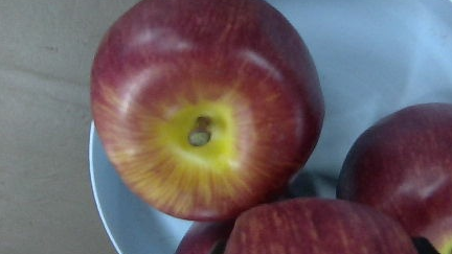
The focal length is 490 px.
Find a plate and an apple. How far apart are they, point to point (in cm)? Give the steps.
Plate: pixel (392, 43), depth ≈ 20.2 cm
Apple: pixel (206, 98), depth ≈ 14.2 cm
Difference in the image plane ≈ 7.1 cm
Depth difference = 20.2 − 14.2 = 6.0 cm
Total distance = √(difference in the image plane² + depth difference²) = √(7.1² + 6.0²) = 9.3 cm
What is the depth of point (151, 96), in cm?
14.2
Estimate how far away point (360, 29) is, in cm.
20.1
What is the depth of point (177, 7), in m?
0.15
